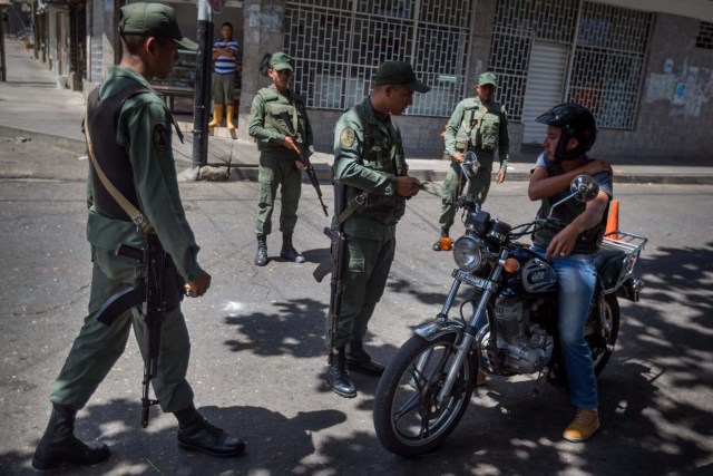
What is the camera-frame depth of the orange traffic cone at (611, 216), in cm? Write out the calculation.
Edges: (613, 199), (612, 238)
True span across the line of sight ≈ 28.2 cm
Span in the image = sqrt((613 - 612)^2 + (238 - 199)^2) = 39 px
Focal length ≈ 640 px
Distance from the camera = focal length * true span / span in the image = 640 * 28.2 / 39 = 462.8 cm
